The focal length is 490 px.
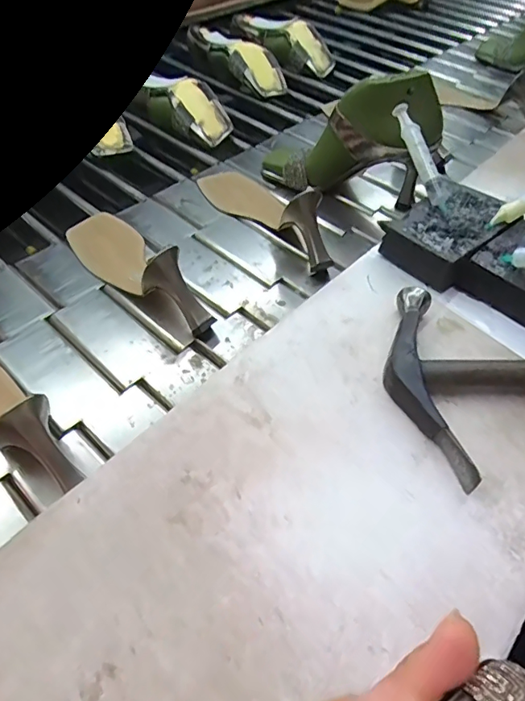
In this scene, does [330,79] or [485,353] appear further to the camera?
[330,79]

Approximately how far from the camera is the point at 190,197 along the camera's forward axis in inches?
24.96

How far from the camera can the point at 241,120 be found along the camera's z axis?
77.6cm

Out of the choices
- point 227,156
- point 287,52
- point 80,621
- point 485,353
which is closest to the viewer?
point 80,621

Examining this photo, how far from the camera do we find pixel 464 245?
445 millimetres

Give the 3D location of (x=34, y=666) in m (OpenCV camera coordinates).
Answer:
(-0.117, 0.162, 0.253)

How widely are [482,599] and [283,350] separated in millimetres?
215

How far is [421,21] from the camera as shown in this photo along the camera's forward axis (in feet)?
4.00

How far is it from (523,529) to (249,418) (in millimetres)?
192

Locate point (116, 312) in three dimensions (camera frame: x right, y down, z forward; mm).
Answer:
(-148, -39, 497)

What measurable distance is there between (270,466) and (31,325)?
290 millimetres

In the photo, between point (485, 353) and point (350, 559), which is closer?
point (350, 559)

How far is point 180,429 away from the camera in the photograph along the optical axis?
0.35 metres

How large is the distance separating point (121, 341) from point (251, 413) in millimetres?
178

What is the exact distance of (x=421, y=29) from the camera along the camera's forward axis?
46.48 inches

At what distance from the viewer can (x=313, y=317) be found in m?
0.42

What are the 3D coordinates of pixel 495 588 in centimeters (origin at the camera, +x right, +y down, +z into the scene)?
(13.9, 14.2, 29.3)

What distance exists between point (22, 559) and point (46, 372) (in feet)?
0.63

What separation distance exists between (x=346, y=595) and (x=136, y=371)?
0.856ft

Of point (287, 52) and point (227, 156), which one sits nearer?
point (227, 156)

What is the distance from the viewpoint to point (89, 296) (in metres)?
0.51

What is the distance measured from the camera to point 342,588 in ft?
0.95

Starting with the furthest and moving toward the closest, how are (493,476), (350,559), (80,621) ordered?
1. (493,476)
2. (350,559)
3. (80,621)
